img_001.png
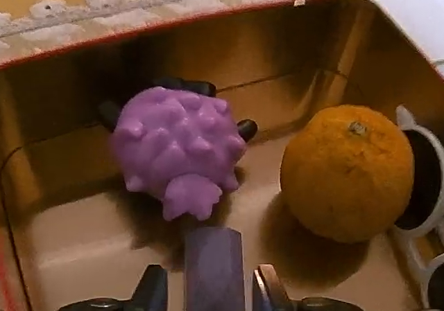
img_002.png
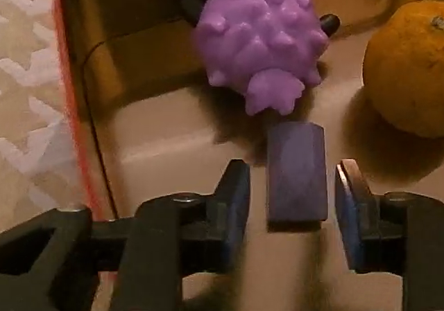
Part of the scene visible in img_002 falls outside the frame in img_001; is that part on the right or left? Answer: left
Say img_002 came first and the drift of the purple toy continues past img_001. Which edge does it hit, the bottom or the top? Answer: the bottom
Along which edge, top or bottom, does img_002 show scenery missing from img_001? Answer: bottom
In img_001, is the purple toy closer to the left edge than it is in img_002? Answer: yes
